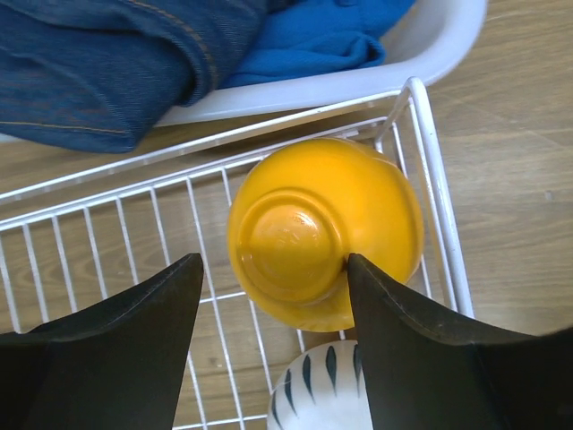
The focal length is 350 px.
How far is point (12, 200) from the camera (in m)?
0.30
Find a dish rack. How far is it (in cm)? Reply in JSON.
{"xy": [84, 235], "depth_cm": 29.4}
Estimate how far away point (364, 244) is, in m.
0.15
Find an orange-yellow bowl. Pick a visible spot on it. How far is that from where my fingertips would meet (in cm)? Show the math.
Where the fingertips would meet: pixel (273, 263), depth ≈ 14.9 cm
Orange-yellow bowl: pixel (320, 201), depth ≈ 14.5 cm
Ahead = object depth - fingertip depth = 14.5 - 14.9 = -0.4 cm
Right of the fingertips ≈ 2.0 cm
Down from the fingertips ≈ -2.6 cm
Straight-line distance = sqrt(ahead^2 + right^2 + down^2) = sqrt((-0.4)^2 + 2.0^2 + (-2.6)^2) = 3.3 cm
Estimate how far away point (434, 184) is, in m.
0.14
